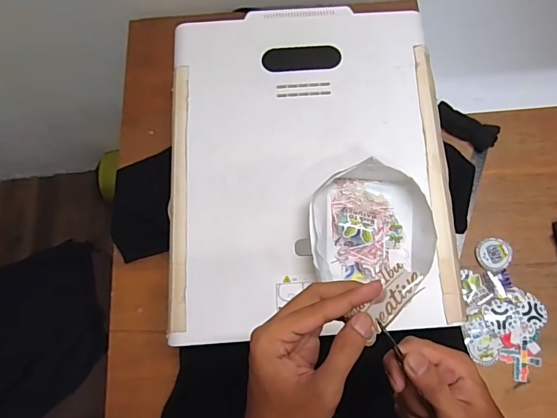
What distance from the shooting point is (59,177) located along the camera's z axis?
1759mm

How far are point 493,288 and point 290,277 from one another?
38.0 cm

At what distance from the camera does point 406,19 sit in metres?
0.652

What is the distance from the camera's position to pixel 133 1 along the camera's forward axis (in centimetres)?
103.0

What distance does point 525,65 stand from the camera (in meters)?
0.869

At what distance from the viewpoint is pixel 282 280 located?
558mm

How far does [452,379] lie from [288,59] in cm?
52.4

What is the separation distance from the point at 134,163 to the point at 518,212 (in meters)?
0.723

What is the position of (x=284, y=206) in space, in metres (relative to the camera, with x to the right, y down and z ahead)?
(0.011, -0.002, 0.590)

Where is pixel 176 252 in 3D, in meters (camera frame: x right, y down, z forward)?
(-0.140, 0.062, 0.592)

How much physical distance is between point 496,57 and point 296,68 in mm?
535

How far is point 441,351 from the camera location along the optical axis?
1.039 ft

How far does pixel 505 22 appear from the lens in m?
0.858

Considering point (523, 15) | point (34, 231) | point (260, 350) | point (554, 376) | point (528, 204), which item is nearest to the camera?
point (260, 350)

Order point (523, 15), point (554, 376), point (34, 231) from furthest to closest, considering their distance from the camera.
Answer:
point (34, 231) → point (523, 15) → point (554, 376)

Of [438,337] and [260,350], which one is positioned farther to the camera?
[438,337]

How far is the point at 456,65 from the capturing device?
926 mm

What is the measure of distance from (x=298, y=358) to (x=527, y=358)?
52.3cm

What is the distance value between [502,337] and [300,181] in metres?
0.434

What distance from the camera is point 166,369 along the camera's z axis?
2.394 feet

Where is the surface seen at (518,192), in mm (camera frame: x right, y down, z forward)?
(449, -31, 716)

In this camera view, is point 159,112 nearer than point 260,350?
No

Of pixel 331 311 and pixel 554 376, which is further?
pixel 554 376
